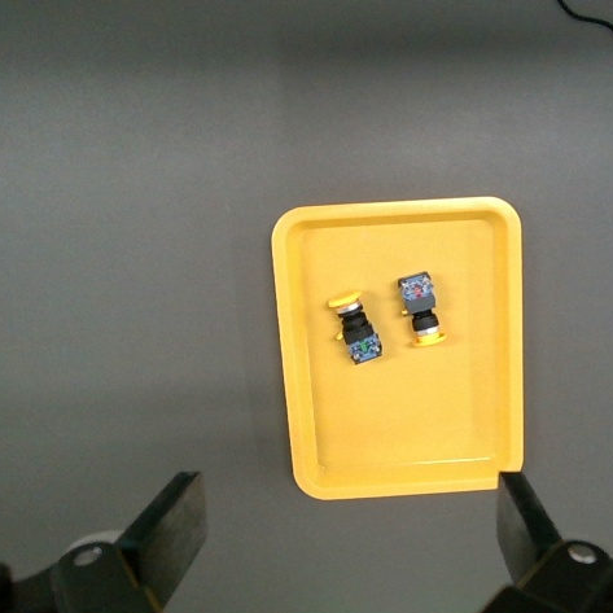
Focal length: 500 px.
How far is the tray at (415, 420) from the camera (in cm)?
57.4
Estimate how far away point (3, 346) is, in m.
0.578
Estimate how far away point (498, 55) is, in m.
0.530
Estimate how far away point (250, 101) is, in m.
0.535
